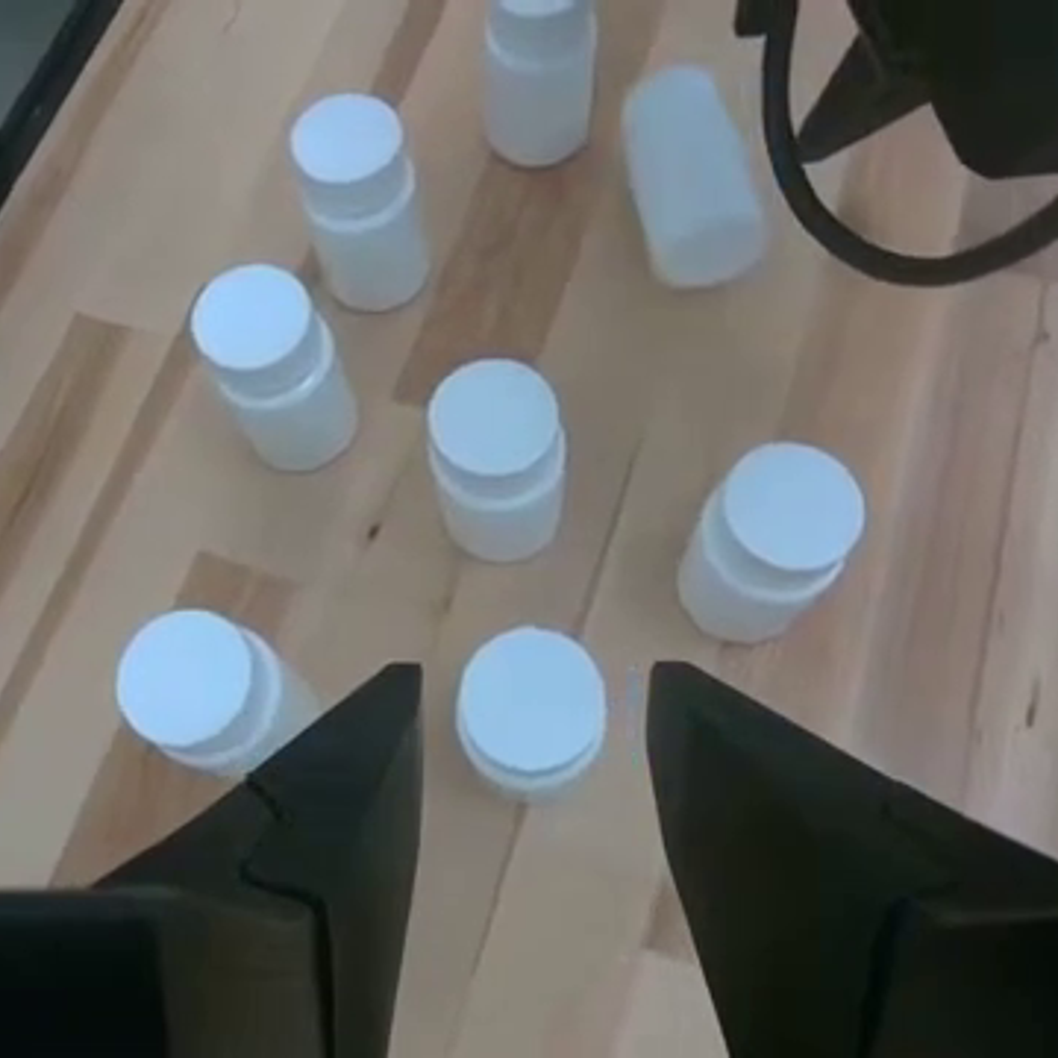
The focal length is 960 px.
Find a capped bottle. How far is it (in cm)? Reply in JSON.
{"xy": [530, 709], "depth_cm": 23.3}
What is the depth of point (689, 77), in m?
0.337
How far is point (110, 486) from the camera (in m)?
0.343
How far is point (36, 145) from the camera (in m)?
0.400
